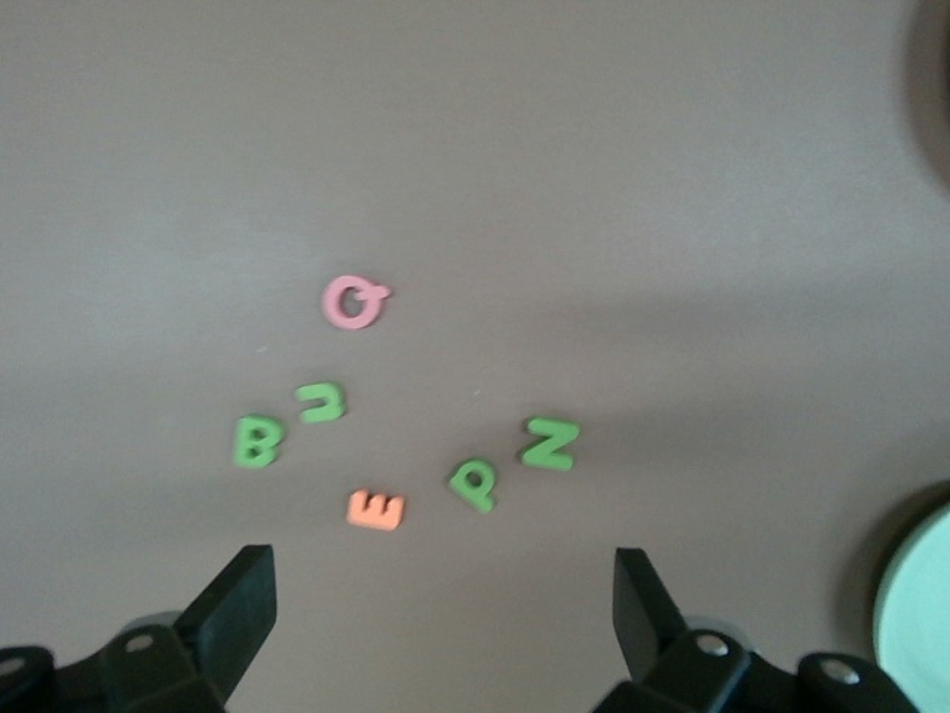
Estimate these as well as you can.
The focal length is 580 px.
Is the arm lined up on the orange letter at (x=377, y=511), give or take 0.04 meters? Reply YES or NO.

NO.

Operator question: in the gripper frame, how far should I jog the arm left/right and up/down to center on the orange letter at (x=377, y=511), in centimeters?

Left: 5.5 centimeters, down: 5.0 centimeters.

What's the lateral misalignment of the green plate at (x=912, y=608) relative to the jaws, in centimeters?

Right: 30.4 centimeters.

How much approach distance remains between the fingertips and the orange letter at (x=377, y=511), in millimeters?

About 197 millimeters.

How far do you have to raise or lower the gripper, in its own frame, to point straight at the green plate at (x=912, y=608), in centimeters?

Down: 12.4 centimeters.

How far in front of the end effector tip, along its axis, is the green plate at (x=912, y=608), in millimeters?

About 215 millimeters.

